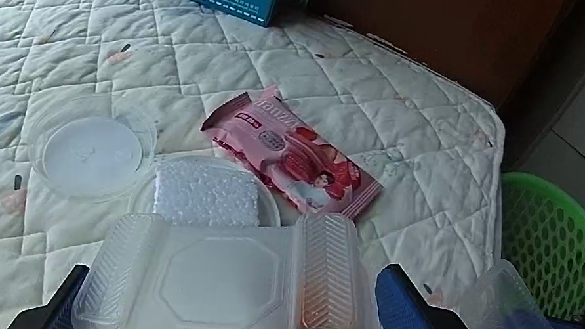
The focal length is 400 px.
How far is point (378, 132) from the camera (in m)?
0.36
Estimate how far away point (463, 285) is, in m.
0.26
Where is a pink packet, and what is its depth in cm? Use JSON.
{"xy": [281, 150], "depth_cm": 28.8}
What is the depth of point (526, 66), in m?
0.41
